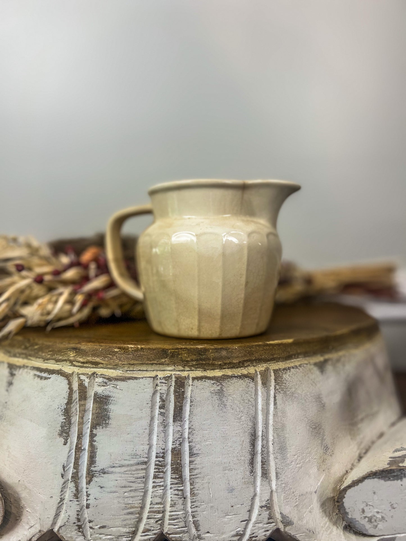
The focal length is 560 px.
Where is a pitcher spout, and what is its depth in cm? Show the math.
Pixel: (268, 198)
Edges: (246, 208), (298, 184)
Apparent size = √((298 - 246)² + (208 - 184)²) = 57 px
Physical size ≈ 4.4 cm
Distance = focal length × physical size / apparent size = 560 × 4.4 / 57 = 43.2 cm
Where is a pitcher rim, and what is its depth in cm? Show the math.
Pixel: (219, 183)
Edges: (147, 190), (299, 184)
Apparent size = √((299 - 147)² + (190 - 184)²) = 152 px
Physical size ≈ 11.2 cm
Distance = focal length × physical size / apparent size = 560 × 11.2 / 152 = 41.3 cm
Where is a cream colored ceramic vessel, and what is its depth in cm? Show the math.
Pixel: (205, 256)
Edges: (145, 309), (293, 183)
Apparent size = √((293 - 145)² + (309 - 183)²) = 194 px
Physical size ≈ 14.5 cm
Distance = focal length × physical size / apparent size = 560 × 14.5 / 194 = 41.9 cm
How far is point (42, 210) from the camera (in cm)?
54.9
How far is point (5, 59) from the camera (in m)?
0.515
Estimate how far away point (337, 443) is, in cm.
41.3
